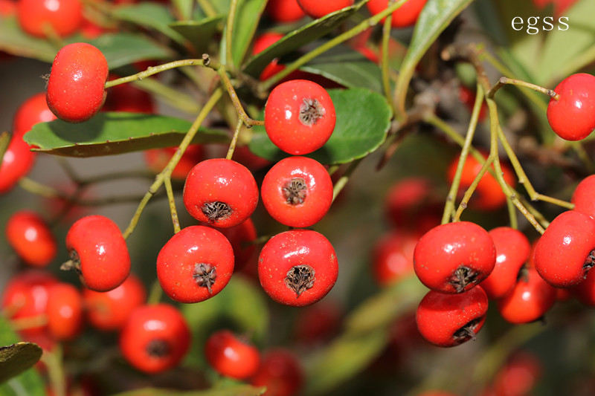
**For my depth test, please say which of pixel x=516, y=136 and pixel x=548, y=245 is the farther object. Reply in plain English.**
That would be pixel x=516, y=136.

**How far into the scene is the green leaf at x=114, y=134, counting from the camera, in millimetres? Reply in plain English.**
It's roughly 86 millimetres from the lens.

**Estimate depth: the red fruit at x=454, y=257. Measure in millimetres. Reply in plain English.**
It's roughly 75 millimetres from the lens.

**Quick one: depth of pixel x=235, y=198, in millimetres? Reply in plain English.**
Depth: 76 millimetres.

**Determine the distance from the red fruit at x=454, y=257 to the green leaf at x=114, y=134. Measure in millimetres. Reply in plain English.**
36 millimetres

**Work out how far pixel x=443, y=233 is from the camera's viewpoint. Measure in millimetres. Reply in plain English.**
Depth: 76 millimetres.

